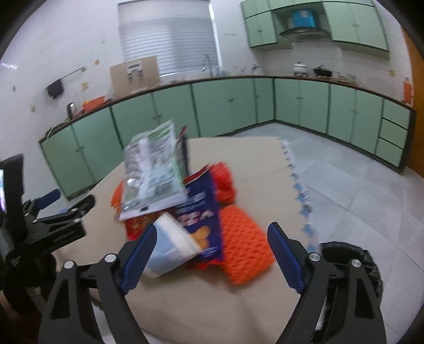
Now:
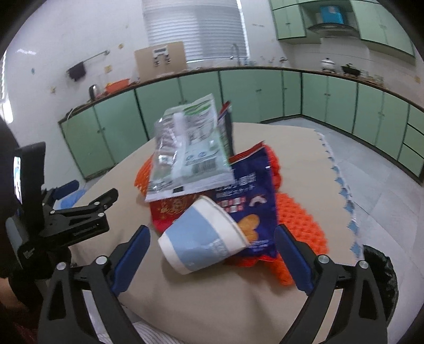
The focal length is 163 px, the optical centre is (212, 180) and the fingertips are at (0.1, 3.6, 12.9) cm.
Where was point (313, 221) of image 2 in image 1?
[258, 228]
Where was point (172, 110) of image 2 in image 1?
[139, 136]
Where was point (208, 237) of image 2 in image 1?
[167, 247]
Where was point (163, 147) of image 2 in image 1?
[131, 172]
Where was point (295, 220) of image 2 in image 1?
[242, 228]
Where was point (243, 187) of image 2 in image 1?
[197, 203]
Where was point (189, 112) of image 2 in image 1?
[153, 137]
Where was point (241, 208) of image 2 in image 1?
[196, 221]
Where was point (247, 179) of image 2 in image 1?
[199, 196]
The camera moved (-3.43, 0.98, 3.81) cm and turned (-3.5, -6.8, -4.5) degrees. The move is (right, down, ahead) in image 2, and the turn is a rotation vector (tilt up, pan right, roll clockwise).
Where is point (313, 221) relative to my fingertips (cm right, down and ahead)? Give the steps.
Match in image 1: (258, 228)
Lens distortion: too large to triangulate
Depth ≈ 15.4 cm
Right of the camera ≈ 11.3 cm
Down from the camera ≈ 4.6 cm
From the fingertips = (right, down, depth) − fingertips = (11.3, 4.6, 15.4) − (0.1, 3.6, 12.9) = (11.2, 1.0, 2.5) cm
Between the fingers? no
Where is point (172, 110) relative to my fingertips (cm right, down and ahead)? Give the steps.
Match in image 1: (139, 136)
Lens distortion: too large to triangulate
Depth ≈ 28.1 cm
Right of the camera ≈ -7.4 cm
Down from the camera ≈ -13.3 cm
From the fingertips = (right, down, depth) − fingertips = (-7.4, -13.3, 28.1) − (0.1, 3.6, 12.9) = (-7.5, -16.9, 15.2) cm
Between the fingers? no
